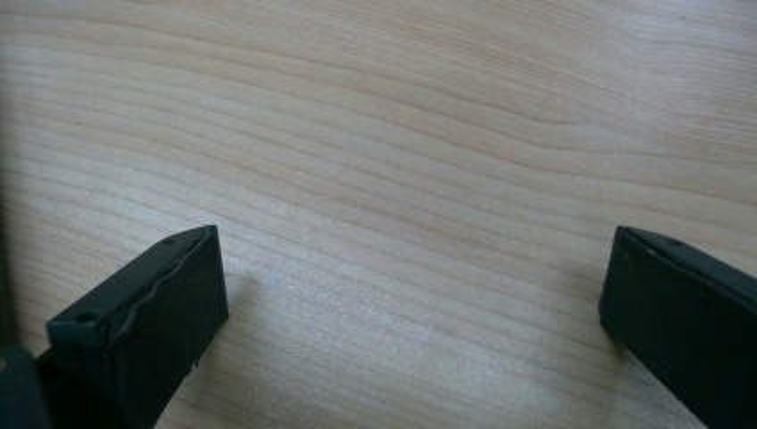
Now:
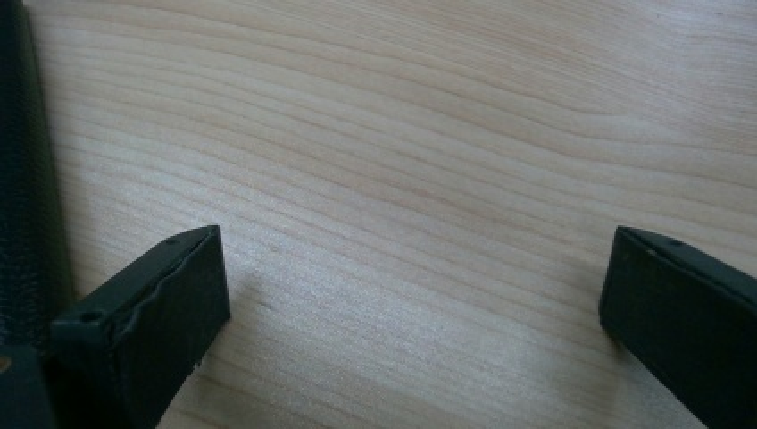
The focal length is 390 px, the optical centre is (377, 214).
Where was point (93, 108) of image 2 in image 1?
[42, 129]
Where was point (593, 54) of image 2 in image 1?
[557, 62]
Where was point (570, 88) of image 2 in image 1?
[533, 97]
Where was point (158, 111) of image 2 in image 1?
[110, 132]
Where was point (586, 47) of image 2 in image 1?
[550, 54]
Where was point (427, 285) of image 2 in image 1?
[384, 308]
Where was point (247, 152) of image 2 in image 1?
[202, 173]
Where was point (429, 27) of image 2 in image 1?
[391, 37]
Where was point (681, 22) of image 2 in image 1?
[644, 27]
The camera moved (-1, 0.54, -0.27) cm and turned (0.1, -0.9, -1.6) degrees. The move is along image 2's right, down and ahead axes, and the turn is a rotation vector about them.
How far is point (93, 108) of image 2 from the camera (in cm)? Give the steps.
In image 1: (42, 129)
Lens distortion: small
Corrected for the turn = (42, 129) rotated by (-0.1, 0.9, 1.6) degrees = (55, 122)
Disparity in x = 55 - 93 = -38 px
Pixels from centre = 55 - 377 = -322 px
Depth = (focal length * move right - pixels from centre * move ahead) / disparity = (390 * (-1) - (-322) * (-0.27)) / (-38) = (-390 - 86.94) / (-38) = -476.94 / (-38) = 12.6 cm
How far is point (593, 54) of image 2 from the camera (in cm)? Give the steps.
In image 1: (557, 62)
Lens distortion: small
Corrected for the turn = (557, 62) rotated by (-0.1, 0.9, 1.6) degrees = (569, 67)
Disparity in x = 569 - 593 = -24 px
Pixels from centre = 569 - 377 = 192 px
Depth = (focal length * move right - pixels from centre * move ahead) / disparity = (390 * (-1) - 192 * (-0.27)) / (-24) = (-390 - (-51.84)) / (-24) = -338.16 / (-24) = 14.1 cm
